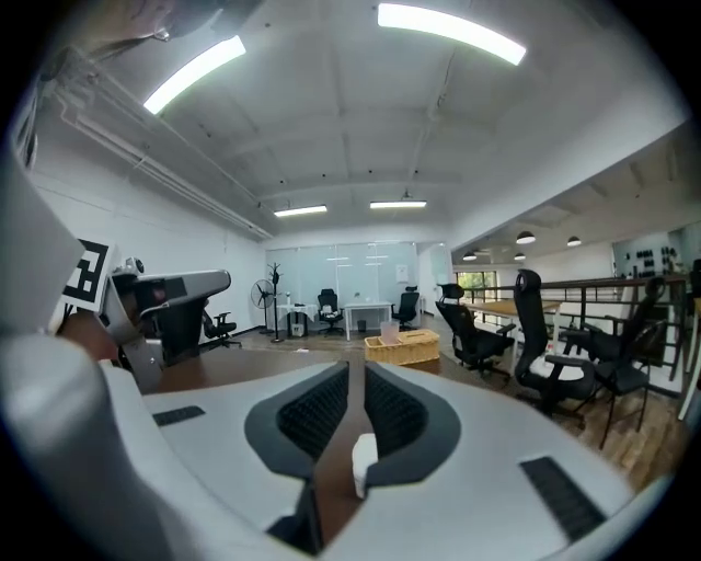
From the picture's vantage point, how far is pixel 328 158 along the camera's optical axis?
2.830m

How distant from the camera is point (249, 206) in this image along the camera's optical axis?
11.857ft

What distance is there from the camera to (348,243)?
4331 millimetres

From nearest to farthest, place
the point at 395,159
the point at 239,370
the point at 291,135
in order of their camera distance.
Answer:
the point at 239,370 < the point at 291,135 < the point at 395,159

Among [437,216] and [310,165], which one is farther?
[437,216]

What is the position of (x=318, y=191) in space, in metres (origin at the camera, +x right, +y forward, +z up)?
(-0.906, 3.740, 2.237)

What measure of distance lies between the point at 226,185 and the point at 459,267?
292.48 inches

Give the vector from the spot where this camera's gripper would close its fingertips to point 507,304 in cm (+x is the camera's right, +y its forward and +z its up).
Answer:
(209.7, 167.5, -25.2)

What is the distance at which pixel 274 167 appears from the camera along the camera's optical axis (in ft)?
9.430

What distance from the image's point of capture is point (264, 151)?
2.415m

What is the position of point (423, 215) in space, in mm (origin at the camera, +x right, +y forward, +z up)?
(1912, 4256, 1859)

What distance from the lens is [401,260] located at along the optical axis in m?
4.207

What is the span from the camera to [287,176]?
325.1cm

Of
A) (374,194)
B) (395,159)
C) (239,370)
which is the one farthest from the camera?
(374,194)

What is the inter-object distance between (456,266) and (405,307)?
131.44 inches

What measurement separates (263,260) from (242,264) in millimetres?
756

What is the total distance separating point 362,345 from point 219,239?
3845 millimetres

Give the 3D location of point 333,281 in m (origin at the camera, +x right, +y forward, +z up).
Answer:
(-0.554, 4.264, 0.018)

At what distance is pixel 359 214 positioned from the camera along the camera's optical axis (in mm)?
4393

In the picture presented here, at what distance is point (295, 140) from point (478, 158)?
3.523 metres

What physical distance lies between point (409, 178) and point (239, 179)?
151.32 inches

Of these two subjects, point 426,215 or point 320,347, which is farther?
point 426,215

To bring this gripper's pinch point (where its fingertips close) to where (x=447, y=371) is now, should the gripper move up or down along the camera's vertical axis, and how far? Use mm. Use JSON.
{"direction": "down", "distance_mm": 263}

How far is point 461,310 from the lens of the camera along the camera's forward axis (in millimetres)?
1224

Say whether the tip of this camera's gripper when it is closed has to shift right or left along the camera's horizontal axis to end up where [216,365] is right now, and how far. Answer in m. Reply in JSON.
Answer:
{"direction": "left", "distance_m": 0.580}

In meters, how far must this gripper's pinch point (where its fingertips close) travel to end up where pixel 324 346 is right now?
3.114
